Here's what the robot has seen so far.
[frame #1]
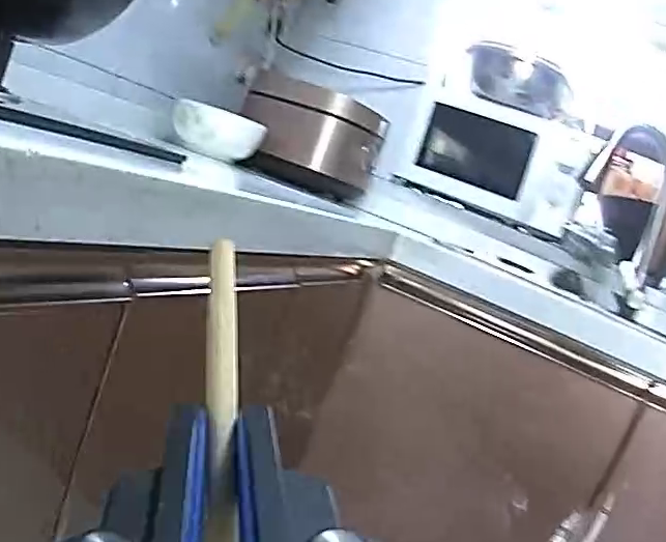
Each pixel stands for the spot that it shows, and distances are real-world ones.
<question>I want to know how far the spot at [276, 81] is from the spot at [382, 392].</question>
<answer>708 mm</answer>
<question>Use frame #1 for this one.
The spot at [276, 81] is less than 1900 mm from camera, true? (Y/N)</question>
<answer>Y</answer>
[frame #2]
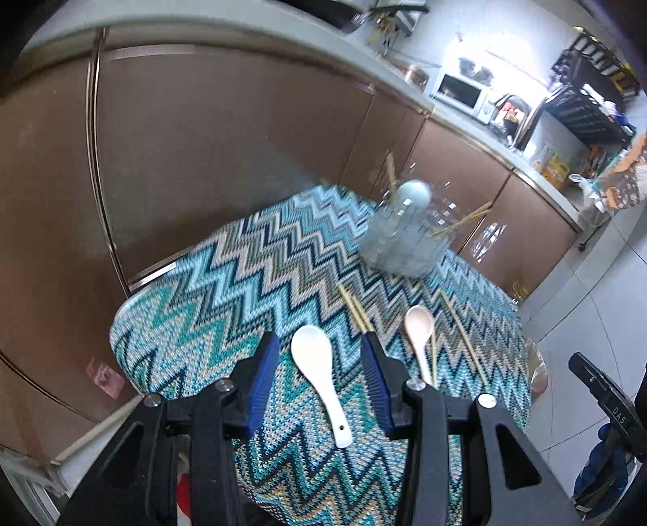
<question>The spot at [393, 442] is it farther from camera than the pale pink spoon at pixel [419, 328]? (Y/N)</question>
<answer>N</answer>
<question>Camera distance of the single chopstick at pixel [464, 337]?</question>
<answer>348 mm</answer>
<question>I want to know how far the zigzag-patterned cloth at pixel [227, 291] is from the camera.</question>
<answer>284 mm</answer>
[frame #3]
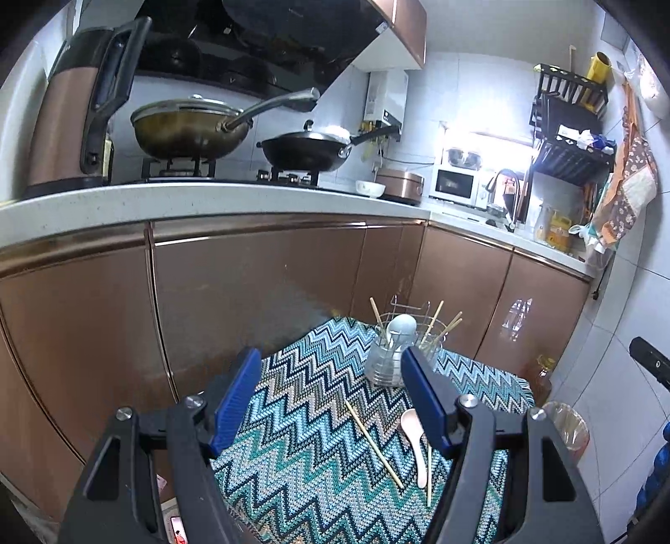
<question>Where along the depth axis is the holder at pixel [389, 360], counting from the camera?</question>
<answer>458 mm</answer>
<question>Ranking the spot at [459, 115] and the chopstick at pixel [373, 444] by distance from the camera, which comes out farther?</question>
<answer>the spot at [459, 115]</answer>
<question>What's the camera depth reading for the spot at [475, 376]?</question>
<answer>530 mm</answer>
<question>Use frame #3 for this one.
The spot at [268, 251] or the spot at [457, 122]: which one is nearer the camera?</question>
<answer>the spot at [268, 251]</answer>
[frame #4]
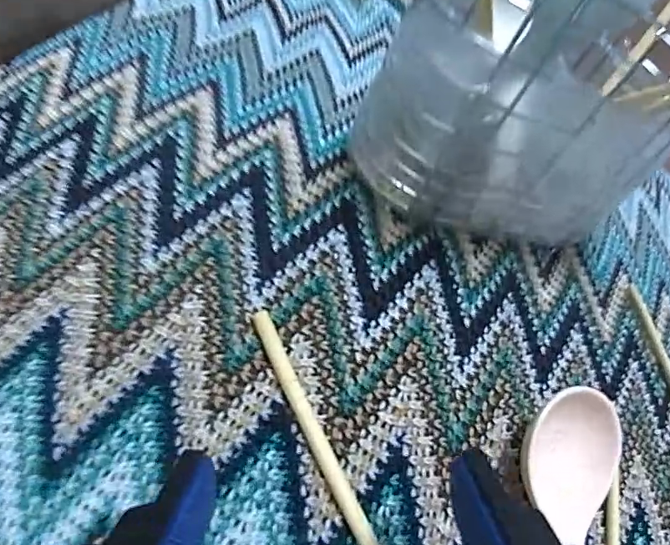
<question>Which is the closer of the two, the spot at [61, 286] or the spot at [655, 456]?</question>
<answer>the spot at [61, 286]</answer>
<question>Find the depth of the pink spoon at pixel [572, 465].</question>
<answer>165 mm</answer>
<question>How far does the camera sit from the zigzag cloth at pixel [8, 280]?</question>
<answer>153 mm</answer>
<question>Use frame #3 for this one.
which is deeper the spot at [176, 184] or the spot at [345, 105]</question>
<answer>the spot at [345, 105]</answer>
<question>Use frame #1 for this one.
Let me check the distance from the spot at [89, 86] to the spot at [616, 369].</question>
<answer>967 mm</answer>
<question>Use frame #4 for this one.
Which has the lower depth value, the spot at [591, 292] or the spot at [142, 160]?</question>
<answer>the spot at [142, 160]</answer>
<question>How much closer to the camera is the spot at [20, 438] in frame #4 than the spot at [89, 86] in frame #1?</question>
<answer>893 mm</answer>
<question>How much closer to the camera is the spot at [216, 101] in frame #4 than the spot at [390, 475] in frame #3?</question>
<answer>52 mm</answer>
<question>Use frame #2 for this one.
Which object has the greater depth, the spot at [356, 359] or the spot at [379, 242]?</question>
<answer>the spot at [379, 242]</answer>
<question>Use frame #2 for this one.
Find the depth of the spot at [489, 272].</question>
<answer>1023 mm</answer>
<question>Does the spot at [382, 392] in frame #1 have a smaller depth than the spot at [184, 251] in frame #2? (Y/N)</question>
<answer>N</answer>
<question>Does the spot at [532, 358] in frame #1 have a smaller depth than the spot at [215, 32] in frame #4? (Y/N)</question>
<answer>N</answer>
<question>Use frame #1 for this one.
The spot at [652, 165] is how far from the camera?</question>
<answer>1270 mm</answer>
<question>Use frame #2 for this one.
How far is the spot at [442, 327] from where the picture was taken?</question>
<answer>355 mm</answer>
